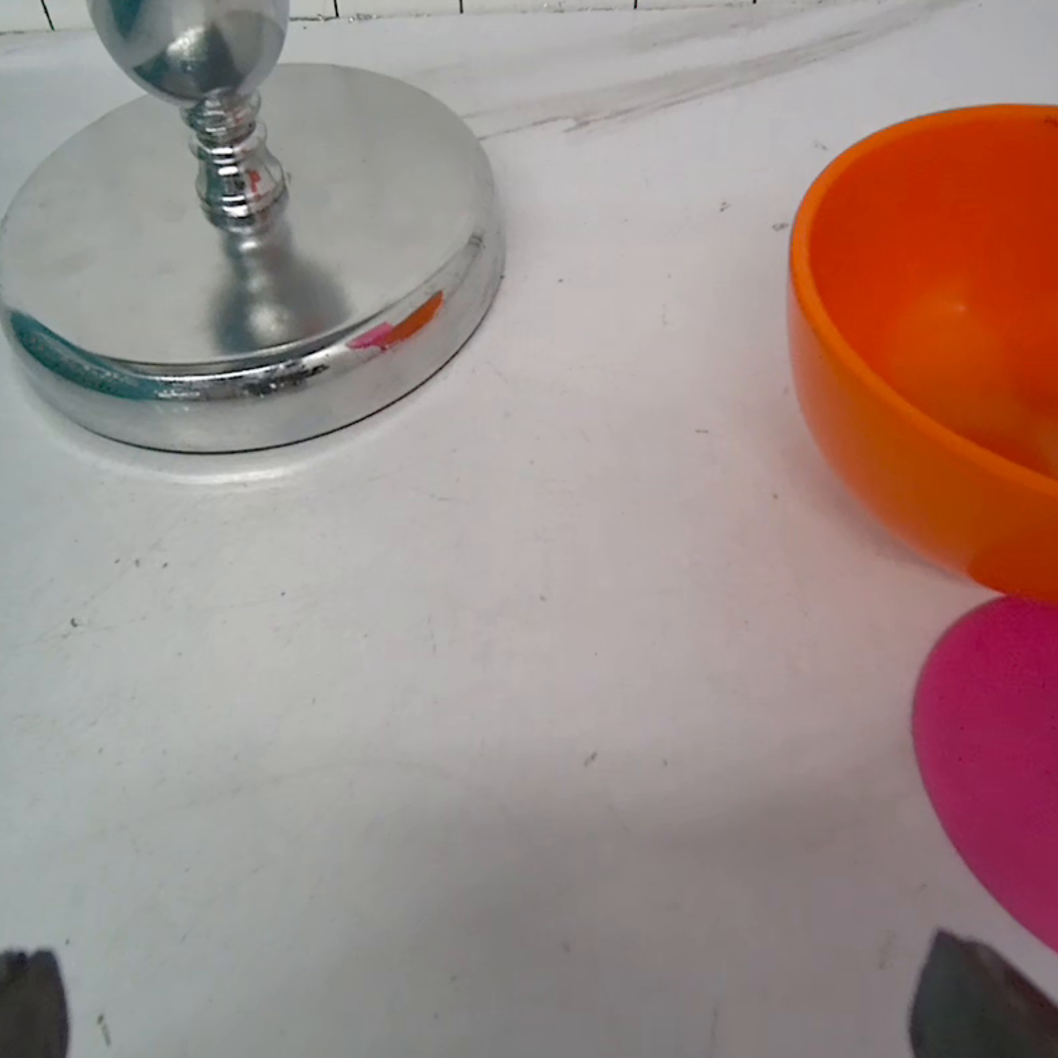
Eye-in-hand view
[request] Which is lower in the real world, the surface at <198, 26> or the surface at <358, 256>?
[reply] The surface at <358, 256>
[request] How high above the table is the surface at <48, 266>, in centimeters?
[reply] 2.3 cm
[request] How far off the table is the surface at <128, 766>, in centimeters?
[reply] 0.0 cm
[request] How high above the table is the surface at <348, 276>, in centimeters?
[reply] 2.3 cm
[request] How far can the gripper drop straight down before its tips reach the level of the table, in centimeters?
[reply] 6.4 cm
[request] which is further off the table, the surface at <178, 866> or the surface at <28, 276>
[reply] The surface at <28, 276>
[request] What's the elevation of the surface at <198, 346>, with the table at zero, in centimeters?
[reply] 2.2 cm
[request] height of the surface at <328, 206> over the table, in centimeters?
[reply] 2.4 cm
